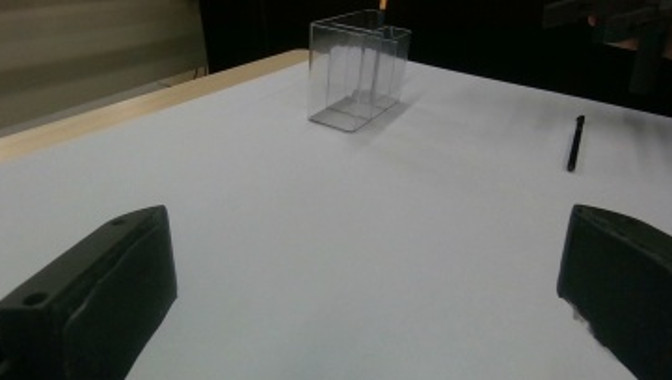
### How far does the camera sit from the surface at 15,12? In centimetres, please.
About 119.1 cm.

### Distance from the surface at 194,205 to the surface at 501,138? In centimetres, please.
About 32.7 cm.

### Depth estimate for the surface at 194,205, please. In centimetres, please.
About 29.9 cm.

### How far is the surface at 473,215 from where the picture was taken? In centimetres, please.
About 31.9 cm.

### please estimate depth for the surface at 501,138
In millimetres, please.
About 443 mm.

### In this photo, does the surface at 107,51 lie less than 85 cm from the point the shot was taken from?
No.

